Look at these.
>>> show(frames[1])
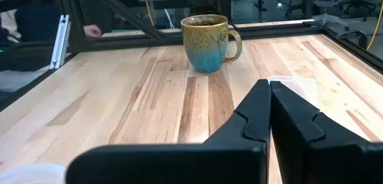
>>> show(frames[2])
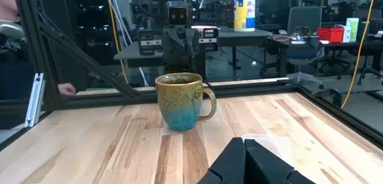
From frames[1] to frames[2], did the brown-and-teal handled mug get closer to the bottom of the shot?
Yes.

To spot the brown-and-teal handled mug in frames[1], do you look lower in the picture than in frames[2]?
No.

